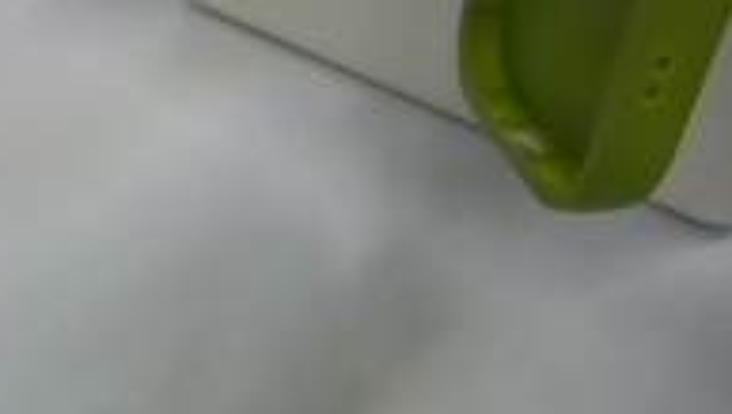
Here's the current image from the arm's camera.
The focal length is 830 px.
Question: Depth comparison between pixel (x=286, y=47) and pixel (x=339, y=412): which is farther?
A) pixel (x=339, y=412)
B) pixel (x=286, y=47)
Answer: B

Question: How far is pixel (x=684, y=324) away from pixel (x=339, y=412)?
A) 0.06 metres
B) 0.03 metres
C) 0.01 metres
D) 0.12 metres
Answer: D

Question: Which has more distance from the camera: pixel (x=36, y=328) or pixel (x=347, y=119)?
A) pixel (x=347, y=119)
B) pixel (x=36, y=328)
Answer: A

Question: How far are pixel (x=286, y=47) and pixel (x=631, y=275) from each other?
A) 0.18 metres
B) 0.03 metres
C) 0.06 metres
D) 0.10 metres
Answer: A

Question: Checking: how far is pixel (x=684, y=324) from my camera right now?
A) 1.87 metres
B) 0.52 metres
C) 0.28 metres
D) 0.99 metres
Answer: C

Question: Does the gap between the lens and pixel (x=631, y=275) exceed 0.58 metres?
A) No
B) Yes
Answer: A

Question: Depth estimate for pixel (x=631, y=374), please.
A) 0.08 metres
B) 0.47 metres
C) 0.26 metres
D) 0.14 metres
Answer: C

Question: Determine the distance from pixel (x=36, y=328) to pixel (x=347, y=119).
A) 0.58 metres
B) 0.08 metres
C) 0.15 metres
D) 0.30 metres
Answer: C

